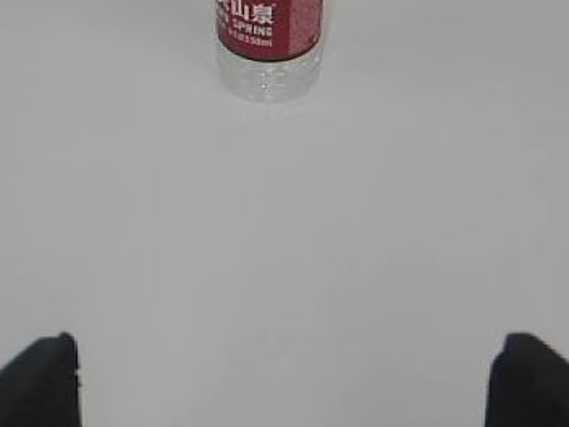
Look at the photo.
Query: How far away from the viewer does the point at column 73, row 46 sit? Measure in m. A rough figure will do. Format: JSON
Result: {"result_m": 0.51}
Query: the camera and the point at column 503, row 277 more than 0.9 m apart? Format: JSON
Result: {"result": false}
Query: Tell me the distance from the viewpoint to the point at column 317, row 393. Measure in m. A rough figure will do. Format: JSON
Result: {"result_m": 0.37}
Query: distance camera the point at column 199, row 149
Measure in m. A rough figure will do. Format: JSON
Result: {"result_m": 0.46}
